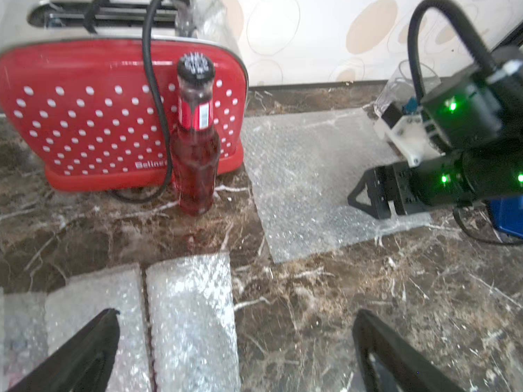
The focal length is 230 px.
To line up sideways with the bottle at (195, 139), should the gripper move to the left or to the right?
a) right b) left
b

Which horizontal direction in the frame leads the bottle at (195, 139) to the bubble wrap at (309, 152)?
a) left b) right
b

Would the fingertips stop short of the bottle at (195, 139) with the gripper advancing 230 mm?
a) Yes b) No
b

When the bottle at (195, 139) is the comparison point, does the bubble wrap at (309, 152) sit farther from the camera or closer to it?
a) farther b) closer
a

